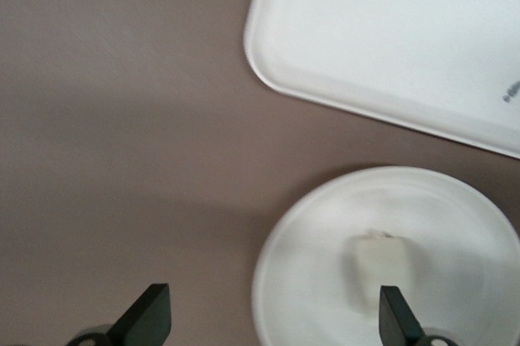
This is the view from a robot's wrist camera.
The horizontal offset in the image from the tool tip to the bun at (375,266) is 7.0cm to the right.
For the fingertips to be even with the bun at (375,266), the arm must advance 10.7cm.
